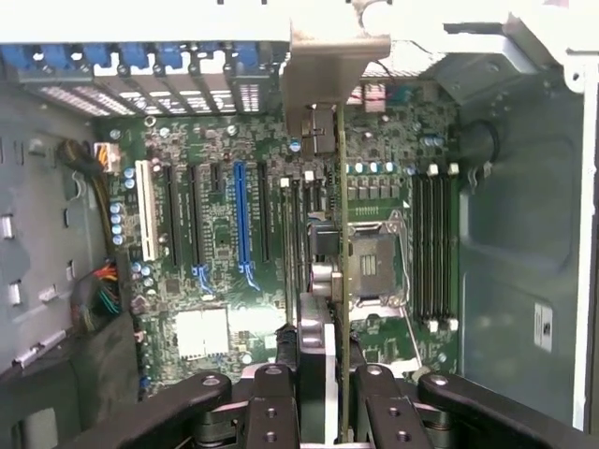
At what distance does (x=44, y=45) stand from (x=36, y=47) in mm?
11

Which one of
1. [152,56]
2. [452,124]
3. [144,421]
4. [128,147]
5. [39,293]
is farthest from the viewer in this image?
[452,124]

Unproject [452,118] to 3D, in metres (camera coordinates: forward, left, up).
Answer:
(0.345, -0.145, 0.104)

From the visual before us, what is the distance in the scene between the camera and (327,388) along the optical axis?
11.2 cm

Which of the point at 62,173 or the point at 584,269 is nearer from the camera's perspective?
the point at 584,269

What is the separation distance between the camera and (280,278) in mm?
342

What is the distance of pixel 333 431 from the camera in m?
0.113

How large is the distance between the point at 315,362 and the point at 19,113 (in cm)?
23.2

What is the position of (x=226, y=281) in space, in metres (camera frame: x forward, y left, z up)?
(0.336, 0.065, -0.048)

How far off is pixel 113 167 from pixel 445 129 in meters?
0.297

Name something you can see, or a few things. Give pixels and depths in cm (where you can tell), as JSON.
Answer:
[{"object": "CPU socket", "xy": [370, 267], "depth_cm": 34.8}, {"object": "gpu", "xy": [339, 235]}]

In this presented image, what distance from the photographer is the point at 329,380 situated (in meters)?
0.111

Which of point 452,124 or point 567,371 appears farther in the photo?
point 452,124

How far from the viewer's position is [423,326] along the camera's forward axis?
35.6cm

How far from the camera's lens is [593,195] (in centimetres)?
20.6

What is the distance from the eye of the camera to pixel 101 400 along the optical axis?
0.809ft

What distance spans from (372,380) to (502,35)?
0.208 metres

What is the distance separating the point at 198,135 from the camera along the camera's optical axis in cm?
32.4
